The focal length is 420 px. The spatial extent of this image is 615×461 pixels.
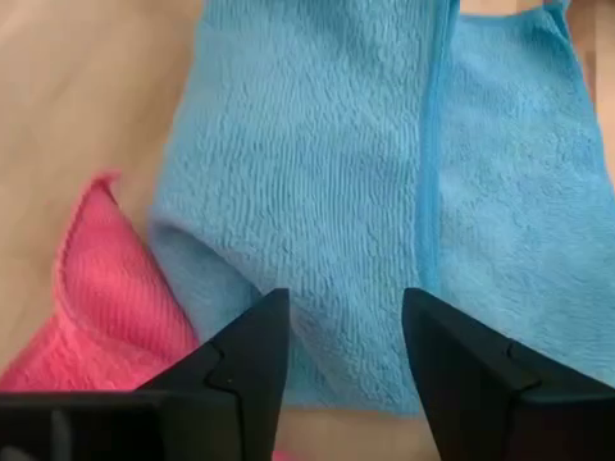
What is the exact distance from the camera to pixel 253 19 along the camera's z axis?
171mm

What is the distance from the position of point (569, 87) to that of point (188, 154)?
180mm

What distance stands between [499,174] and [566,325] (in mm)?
65

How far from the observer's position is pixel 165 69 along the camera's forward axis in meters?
0.19

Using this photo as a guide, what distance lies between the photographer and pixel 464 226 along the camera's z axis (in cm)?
15.7

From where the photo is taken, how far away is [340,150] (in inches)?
5.98

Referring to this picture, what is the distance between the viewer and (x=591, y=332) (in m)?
0.14

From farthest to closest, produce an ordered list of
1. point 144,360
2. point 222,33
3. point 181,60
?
point 181,60 → point 222,33 → point 144,360

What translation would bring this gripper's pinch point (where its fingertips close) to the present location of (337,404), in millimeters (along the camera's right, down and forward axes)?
(-2, 35, 22)

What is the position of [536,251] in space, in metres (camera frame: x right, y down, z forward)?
(0.086, 0.008, 0.154)

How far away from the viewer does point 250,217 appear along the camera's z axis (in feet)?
0.44

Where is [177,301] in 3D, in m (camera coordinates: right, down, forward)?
(-0.042, 0.023, 0.135)

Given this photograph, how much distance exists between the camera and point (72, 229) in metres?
0.14

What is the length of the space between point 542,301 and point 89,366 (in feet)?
0.49

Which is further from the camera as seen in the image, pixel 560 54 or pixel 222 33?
pixel 560 54

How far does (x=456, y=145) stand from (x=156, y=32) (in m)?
0.15

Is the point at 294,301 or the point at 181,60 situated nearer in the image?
the point at 294,301

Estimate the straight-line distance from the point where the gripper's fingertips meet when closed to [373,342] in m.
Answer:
0.03

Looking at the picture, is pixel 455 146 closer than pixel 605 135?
Yes

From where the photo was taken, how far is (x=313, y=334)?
12.7cm

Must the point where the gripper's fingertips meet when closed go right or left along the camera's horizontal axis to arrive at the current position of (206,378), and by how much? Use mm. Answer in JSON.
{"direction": "left", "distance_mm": 27}

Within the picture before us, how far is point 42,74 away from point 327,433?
7.27 inches

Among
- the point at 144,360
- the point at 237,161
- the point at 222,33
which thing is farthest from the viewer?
the point at 222,33

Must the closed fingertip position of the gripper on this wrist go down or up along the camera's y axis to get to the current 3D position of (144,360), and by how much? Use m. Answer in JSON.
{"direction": "down", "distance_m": 0.019}

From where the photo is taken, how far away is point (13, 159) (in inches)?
6.31

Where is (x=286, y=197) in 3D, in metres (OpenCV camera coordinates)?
(-0.007, -0.011, 0.140)

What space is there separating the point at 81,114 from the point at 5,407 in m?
0.17
